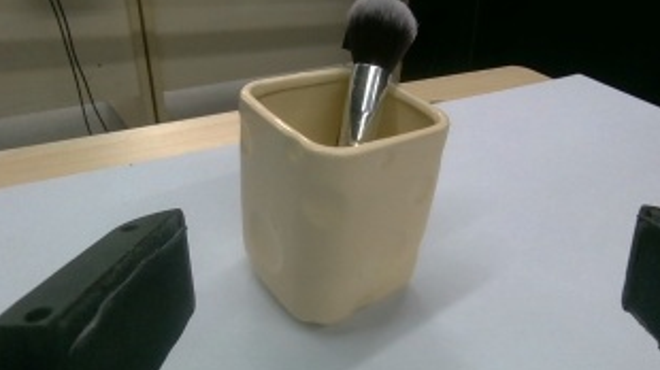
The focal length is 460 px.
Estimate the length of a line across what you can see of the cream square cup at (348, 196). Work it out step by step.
Actual size ≈ 9.6 cm
Opposite edges: (241, 196), (433, 196)
Size in the image = 433 − 241 = 192 px
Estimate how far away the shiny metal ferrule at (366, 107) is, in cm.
24.3
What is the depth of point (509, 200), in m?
0.366
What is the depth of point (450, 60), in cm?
156.5
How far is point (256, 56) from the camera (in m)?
1.569
